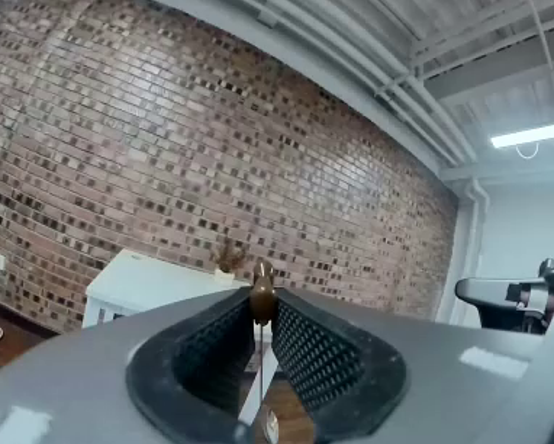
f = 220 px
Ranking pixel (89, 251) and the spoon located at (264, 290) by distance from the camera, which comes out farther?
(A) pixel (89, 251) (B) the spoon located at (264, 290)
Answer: A
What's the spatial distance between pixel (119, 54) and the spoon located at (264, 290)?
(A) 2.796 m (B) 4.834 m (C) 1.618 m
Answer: C
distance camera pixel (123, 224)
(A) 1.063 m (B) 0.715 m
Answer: A
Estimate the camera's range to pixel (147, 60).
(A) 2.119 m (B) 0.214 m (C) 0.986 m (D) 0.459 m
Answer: C
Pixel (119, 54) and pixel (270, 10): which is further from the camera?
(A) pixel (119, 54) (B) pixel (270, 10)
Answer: B
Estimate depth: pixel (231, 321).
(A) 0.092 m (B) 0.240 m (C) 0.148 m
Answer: A
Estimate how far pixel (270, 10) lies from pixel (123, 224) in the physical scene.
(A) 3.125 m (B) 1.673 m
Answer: B
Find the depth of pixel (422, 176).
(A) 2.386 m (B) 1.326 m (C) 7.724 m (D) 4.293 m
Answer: A
